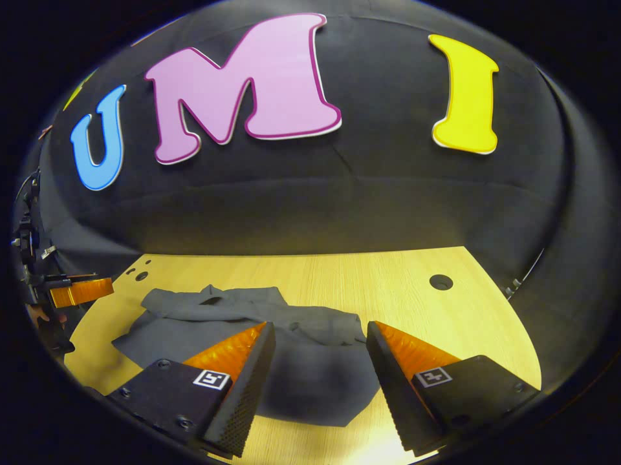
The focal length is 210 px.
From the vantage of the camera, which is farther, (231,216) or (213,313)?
(231,216)

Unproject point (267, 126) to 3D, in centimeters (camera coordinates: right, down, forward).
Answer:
(-7.0, -19.2, 28.8)

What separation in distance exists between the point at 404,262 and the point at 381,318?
0.187 metres

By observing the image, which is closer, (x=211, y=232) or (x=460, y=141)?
(x=460, y=141)

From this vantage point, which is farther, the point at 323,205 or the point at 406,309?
the point at 323,205

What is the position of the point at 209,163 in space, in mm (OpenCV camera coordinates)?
(-191, -150, 340)

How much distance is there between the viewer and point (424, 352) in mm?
85

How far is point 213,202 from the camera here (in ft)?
1.337

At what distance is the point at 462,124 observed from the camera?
246 mm

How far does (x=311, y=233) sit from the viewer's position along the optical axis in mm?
464

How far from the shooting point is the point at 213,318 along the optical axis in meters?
0.326

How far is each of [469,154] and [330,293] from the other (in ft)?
1.400

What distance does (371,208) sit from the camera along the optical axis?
1.321 ft

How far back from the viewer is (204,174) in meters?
0.357

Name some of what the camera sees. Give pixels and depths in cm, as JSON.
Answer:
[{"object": "table", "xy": [408, 283], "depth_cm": 38.4}]

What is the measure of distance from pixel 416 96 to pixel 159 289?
2.446 feet

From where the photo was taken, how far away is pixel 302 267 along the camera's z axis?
48.5 centimetres

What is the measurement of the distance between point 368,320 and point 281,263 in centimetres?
26.5
